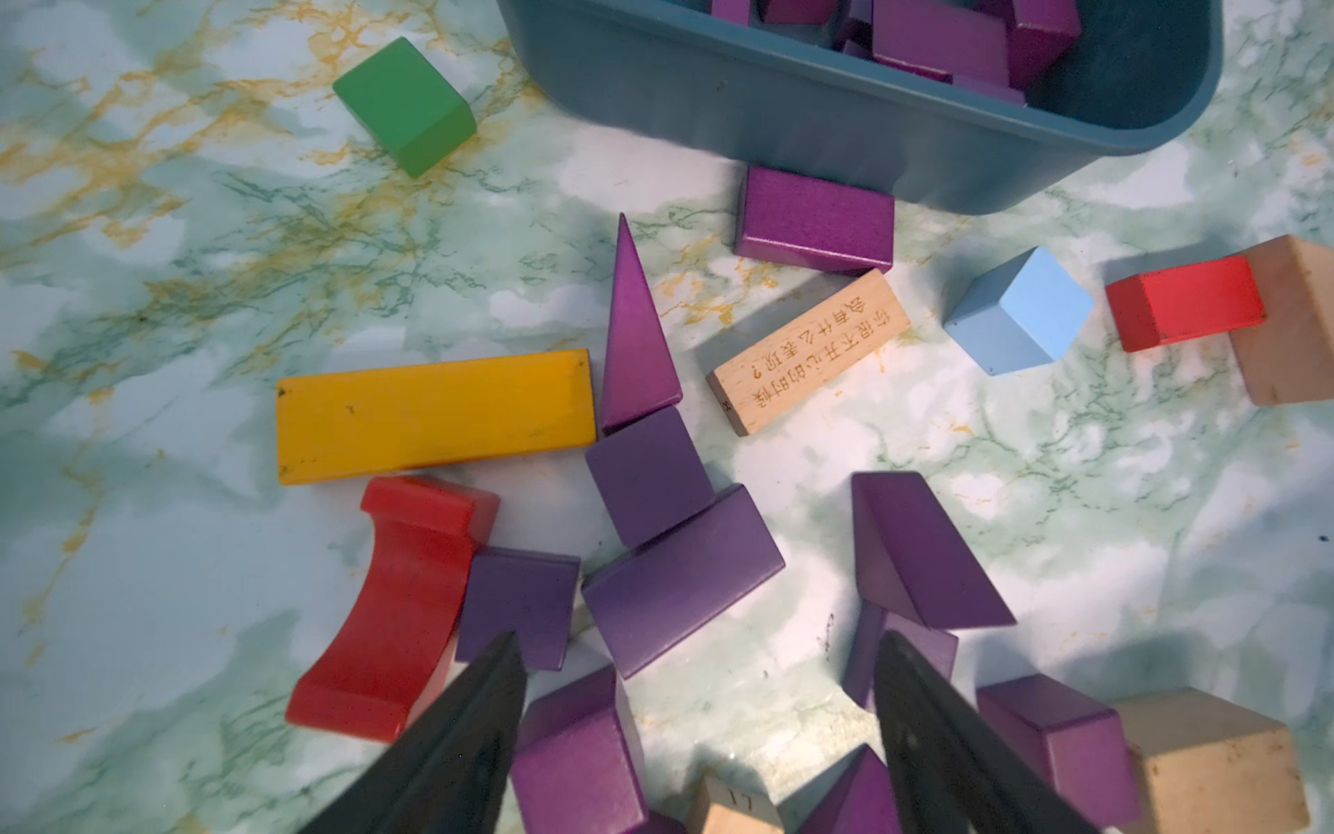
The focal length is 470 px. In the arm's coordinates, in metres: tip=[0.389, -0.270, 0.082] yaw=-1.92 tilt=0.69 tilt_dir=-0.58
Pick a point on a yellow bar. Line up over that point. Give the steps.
Yellow bar: pixel (435, 415)
Spot straight below the gripper: (658, 598)
Gap right in the image ≈ -0.069 m
Gap up in the image ≈ 0.053 m
Image right, in the arm's axes = (cos(yaw), sin(yaw)) = (cos(-1.92), sin(-1.92)) = (-0.342, -0.940)
Image up, in the arm's axes = (-sin(yaw), cos(yaw)) = (0.940, -0.342)
Move = gap right * image right + gap up * image up = -0.069 * (-0.342, -0.940) + 0.053 * (0.940, -0.342) = (0.073, 0.047) m
New position = tip + move = (0.389, -0.270) + (0.073, 0.047) = (0.462, -0.223) m
Length of the move = sqrt(0.073^2 + 0.047^2) = 0.087 m
Lined up before moving (within 0.02 m)? 0.087 >= 0.02, so no
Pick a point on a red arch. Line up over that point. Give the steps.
Red arch: pixel (391, 614)
Spot straight below the gripper: (658, 598)
Gap right in the image ≈ -0.077 m
Gap up in the image ≈ -0.001 m
Image right, in the arm's axes = (cos(yaw), sin(yaw)) = (cos(-1.92), sin(-1.92)) = (-0.342, -0.940)
Image up, in the arm's axes = (-sin(yaw), cos(yaw)) = (0.940, -0.342)
Move = gap right * image right + gap up * image up = -0.077 * (-0.342, -0.940) + (-0.001) * (0.940, -0.342) = (0.025, 0.073) m
New position = tip + move = (0.389, -0.270) + (0.025, 0.073) = (0.414, -0.197) m
Length of the move = sqrt(0.025^2 + 0.073^2) = 0.077 m
Lined up before moving (within 0.02 m)? 0.077 >= 0.02, so no
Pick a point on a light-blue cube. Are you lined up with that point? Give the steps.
Light-blue cube: pixel (1019, 311)
Spot straight below the gripper: (658, 598)
Gap right in the image ≈ 0.126 m
Gap up in the image ≈ 0.090 m
Image right, in the arm's axes = (cos(yaw), sin(yaw)) = (cos(-1.92), sin(-1.92)) = (-0.342, -0.940)
Image up, in the arm's axes = (-sin(yaw), cos(yaw)) = (0.940, -0.342)
Move = gap right * image right + gap up * image up = 0.126 * (-0.342, -0.940) + 0.090 * (0.940, -0.342) = (0.042, -0.149) m
New position = tip + move = (0.389, -0.270) + (0.042, -0.149) = (0.431, -0.419) m
Length of the move = sqrt(0.042^2 + (-0.149)^2) = 0.155 m
Lined up (within 0.02 m)? 0.155 >= 0.02, so no
